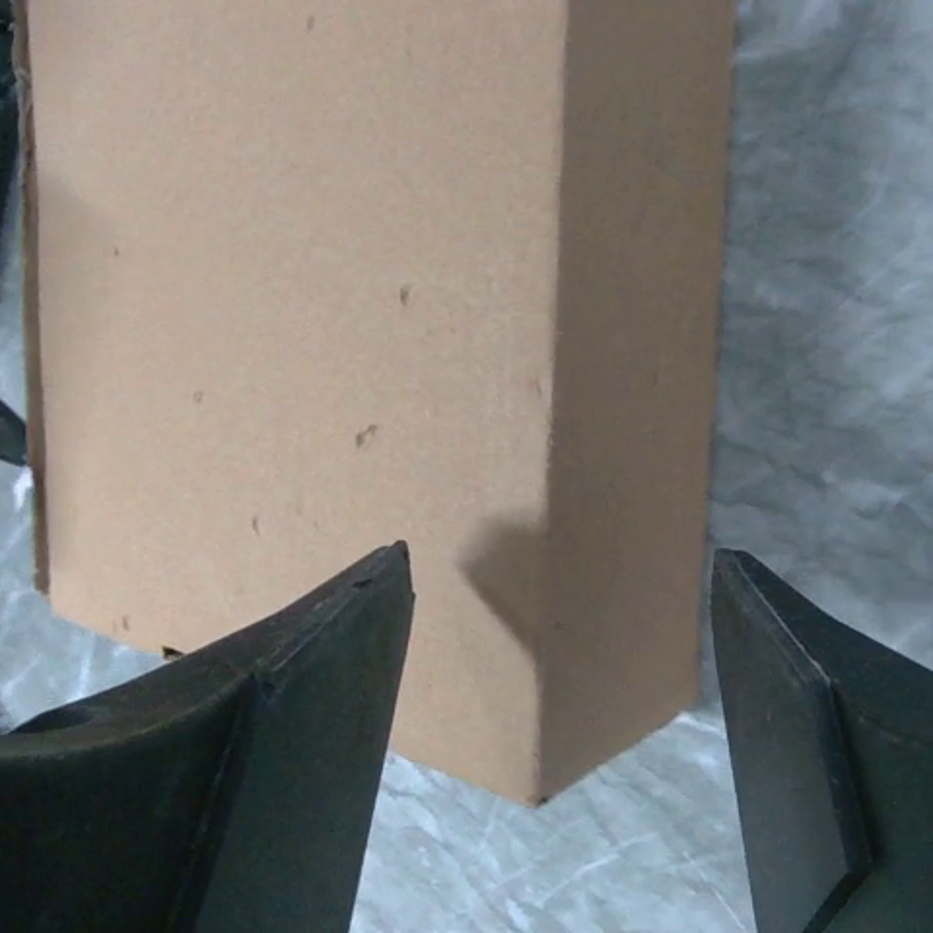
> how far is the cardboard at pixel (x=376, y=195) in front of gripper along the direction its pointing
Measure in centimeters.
6.3cm forward.
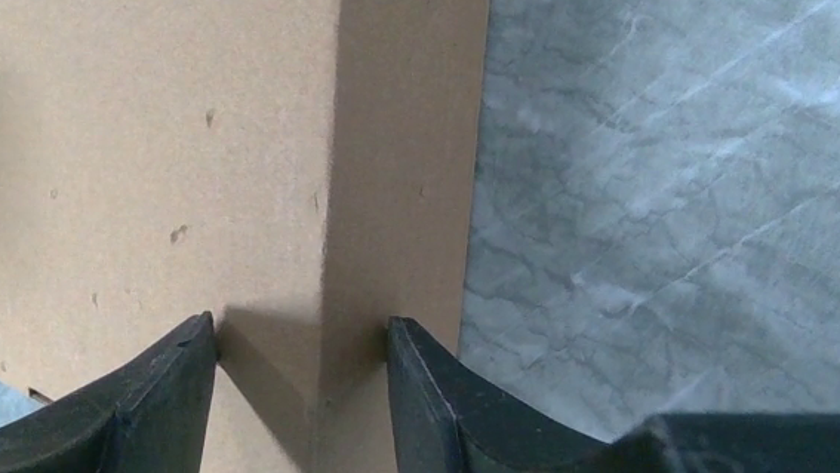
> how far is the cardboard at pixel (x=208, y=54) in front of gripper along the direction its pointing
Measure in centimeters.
4.3cm forward.
